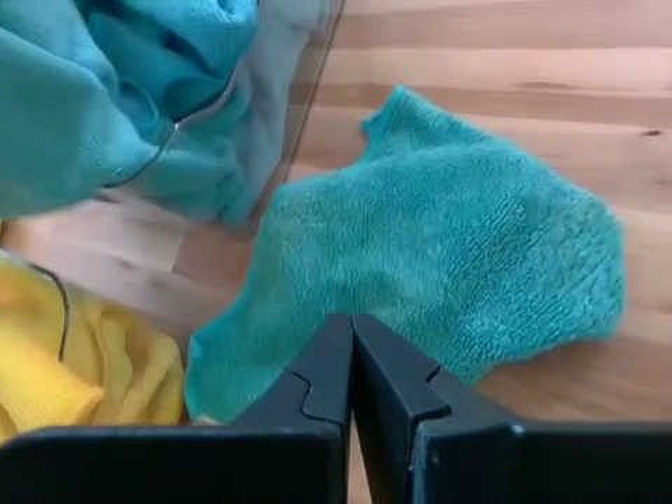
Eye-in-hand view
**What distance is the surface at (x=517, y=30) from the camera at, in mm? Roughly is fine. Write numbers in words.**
Two hundred sixty-nine millimetres.

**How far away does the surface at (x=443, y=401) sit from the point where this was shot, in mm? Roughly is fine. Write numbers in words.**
Sixty-five millimetres.

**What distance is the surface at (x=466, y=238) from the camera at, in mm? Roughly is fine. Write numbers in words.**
Two hundred seven millimetres.

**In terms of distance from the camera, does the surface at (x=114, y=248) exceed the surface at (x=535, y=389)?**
Yep.

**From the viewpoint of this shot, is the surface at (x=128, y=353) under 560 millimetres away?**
Yep.

